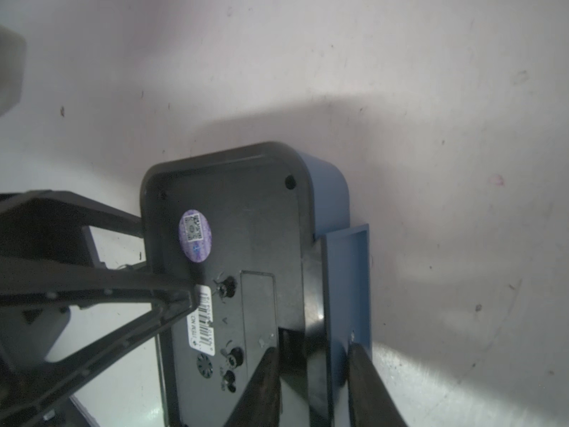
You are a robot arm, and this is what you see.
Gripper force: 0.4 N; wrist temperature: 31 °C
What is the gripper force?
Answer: 0.4 N
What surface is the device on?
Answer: It is on a pale, whitish surface with small marks and specks.
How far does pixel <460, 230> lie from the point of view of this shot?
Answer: 0.09 m
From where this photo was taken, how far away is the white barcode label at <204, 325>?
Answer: 0.12 m
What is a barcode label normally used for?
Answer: It is normally scanned to identify a product.
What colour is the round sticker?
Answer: The round sticker is purple.
